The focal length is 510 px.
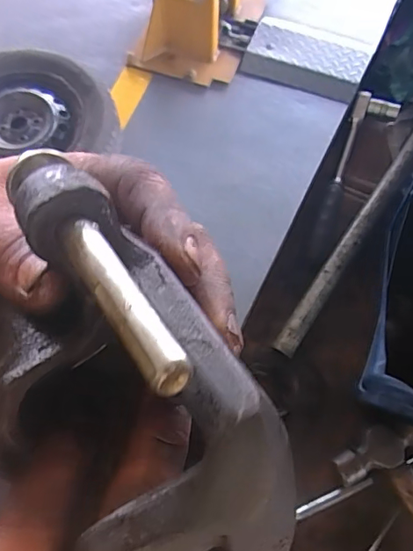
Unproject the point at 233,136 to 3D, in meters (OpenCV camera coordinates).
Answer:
(0.091, -0.475, 1.790)

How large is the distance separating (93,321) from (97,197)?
0.034 m

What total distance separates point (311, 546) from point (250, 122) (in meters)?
1.504

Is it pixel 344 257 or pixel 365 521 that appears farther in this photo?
pixel 344 257

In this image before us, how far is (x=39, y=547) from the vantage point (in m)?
0.139

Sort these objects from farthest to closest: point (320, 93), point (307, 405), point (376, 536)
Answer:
point (320, 93)
point (307, 405)
point (376, 536)

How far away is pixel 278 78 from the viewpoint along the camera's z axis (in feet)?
5.703

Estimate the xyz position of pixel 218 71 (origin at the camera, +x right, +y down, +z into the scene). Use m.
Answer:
(0.038, -0.677, 1.747)

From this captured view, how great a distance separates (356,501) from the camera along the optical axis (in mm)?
473

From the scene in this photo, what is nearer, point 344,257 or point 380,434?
point 380,434

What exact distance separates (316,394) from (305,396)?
0.49 inches

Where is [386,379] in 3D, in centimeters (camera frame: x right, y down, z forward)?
(15.5, 9.1, 43.5)

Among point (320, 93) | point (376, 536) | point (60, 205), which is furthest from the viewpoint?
point (320, 93)

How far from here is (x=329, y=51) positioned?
1.731 meters

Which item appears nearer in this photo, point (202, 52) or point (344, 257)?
point (344, 257)

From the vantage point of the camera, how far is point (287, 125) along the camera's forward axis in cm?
172.3

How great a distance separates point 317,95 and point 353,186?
47.72 inches

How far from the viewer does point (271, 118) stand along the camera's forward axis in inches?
68.49

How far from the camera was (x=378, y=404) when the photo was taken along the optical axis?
0.489 meters

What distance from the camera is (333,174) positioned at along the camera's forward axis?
0.603m

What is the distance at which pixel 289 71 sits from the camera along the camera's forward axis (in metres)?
1.726

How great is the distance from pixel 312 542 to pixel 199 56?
1.659 meters

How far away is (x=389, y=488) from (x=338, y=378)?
117 mm
